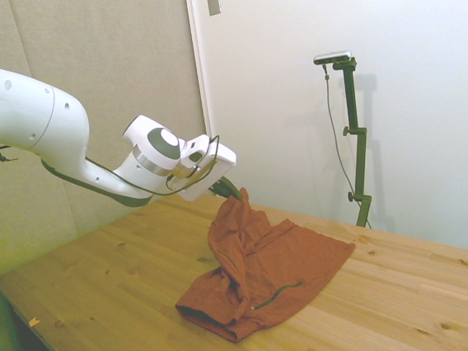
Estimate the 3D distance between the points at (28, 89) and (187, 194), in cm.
49.2
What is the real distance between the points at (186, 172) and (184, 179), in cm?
5.4
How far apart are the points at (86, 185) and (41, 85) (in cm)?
21.0
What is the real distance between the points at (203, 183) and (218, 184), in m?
0.040
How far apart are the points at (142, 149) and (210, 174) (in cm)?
20.8
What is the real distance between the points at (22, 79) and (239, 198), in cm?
57.2
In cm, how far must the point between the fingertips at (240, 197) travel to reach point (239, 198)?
1.2
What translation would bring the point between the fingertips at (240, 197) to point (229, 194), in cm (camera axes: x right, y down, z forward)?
-2.9, -0.9, -1.8
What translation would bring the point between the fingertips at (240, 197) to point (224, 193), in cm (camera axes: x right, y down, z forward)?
-4.3, -1.4, -2.0
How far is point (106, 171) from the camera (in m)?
0.669
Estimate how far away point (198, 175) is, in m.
0.828
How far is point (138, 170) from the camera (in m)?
0.672
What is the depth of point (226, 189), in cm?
85.8
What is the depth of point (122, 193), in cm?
67.6
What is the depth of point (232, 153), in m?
0.798
